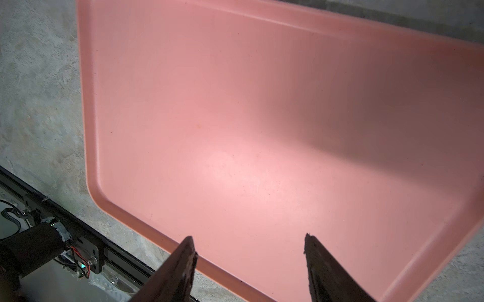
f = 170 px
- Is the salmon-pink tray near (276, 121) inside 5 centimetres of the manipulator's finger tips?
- nope
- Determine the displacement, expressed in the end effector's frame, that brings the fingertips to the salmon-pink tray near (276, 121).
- 2.6 centimetres to the right, 4.1 centimetres up, 8.3 centimetres forward
